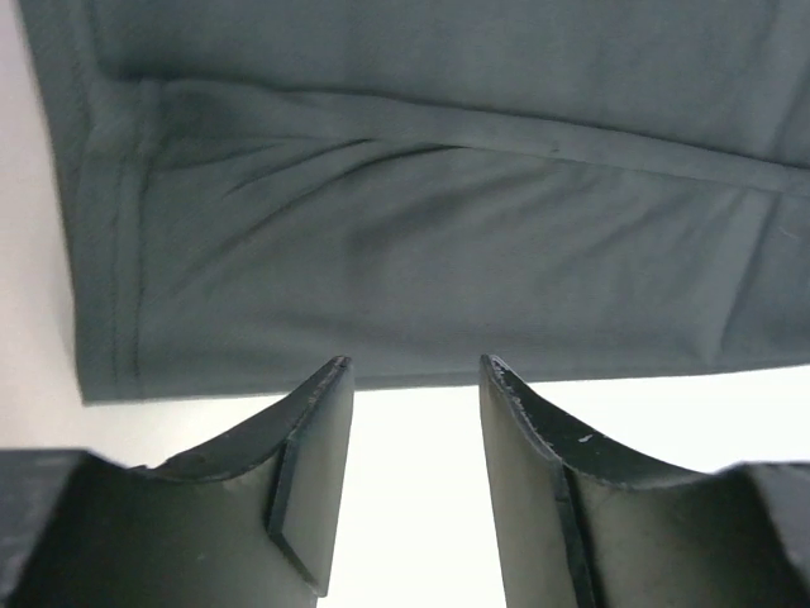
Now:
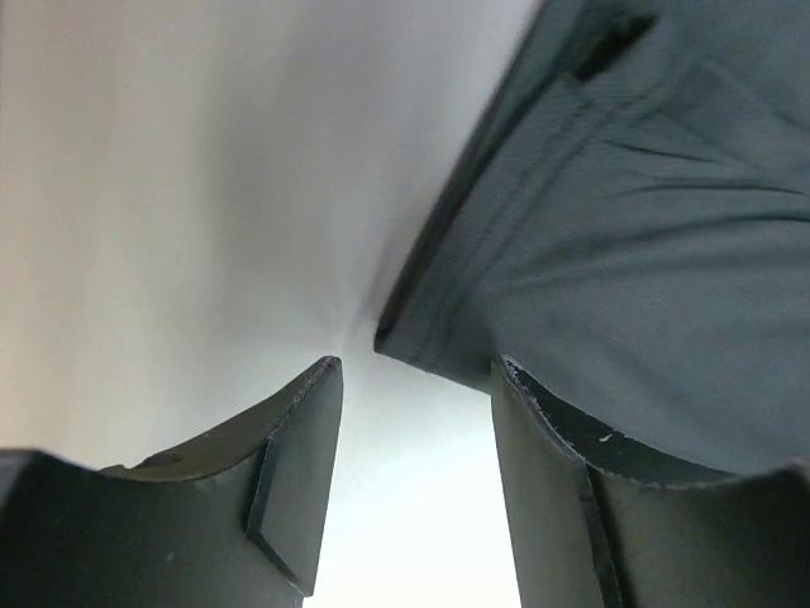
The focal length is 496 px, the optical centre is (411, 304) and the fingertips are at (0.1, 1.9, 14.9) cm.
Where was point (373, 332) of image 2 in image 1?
[77, 387]
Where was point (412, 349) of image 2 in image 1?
[109, 389]
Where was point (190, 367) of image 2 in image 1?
out of view
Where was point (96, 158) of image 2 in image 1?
out of view
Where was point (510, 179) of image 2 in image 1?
[105, 230]
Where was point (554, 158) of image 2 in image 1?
[131, 200]
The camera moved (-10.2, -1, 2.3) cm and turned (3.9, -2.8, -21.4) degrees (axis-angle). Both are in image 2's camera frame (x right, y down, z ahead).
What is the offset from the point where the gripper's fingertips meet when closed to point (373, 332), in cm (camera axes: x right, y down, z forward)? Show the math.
Match in image 1: (77, 387)
Lens distortion: small
Corrected for the turn = (77, 387) rotated by (-3.9, 2.8, 21.4) degrees = (96, 298)
Shift in x = 96 - 373 = -277 px
Pixels from centre = 96 - 411 = -315 px
Depth = (focal length * move right - pixels from centre * move ahead) / shift = (496 * (-10.2) - (-315) * 2.3) / (-277) = (-5059.2 - (-724.5)) / (-277) = -4334.7 / (-277) = 15.6 cm
Right of the camera = (x - centre x) * depth / focal length = (373 - 411) * 15.6 / 496 = -1.2 cm
Down from the camera = (y - centre y) * depth / focal length = (332 - 304) * 15.6 / 496 = 0.9 cm
From the fingertips = (right, down, depth) - fingertips = (-1.2, 0.9, 15.6) - (0.1, 1.9, 14.9) = (-1.3, -1.0, 0.7) cm
Between the fingers? maybe
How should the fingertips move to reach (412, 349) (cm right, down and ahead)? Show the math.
Match in image 1: (109, 389)
Lens distortion: small
Corrected for the turn = (109, 389) rotated by (-3.9, 2.8, 21.4) degrees = (123, 311)
Shift in x = 123 - 412 = -289 px
Pixels from centre = 123 - 411 = -288 px
Depth = (focal length * move right - pixels from centre * move ahead) / shift = (496 * (-10.2) - (-288) * 2.3) / (-289) = (-5059.2 - (-662.4)) / (-289) = -4396.8 / (-289) = 15.2 cm
Right of the camera = (x - centre x) * depth / focal length = (412 - 411) * 15.2 / 496 = 0.0 cm
Down from the camera = (y - centre y) * depth / focal length = (349 - 304) * 15.2 / 496 = 1.4 cm
From the fingertips = (right, down, depth) - fingertips = (0.0, 1.4, 15.2) - (0.1, 1.9, 14.9) = (-0.1, -0.5, 0.3) cm
Between the fingers? maybe
